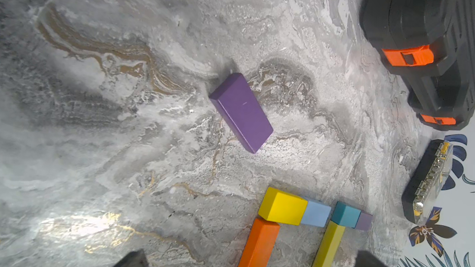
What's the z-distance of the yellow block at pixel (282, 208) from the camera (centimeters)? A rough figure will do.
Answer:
24 cm, roughly.
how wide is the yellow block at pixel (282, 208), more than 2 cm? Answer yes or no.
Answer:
Yes
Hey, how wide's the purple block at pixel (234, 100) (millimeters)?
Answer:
roughly 31 mm
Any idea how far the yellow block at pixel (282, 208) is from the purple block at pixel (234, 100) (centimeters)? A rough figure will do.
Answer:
13 cm
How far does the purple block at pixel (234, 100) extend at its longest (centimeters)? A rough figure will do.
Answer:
Maybe 6 cm.
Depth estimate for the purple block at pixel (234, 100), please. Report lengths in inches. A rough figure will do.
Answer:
Its depth is about 7 in.
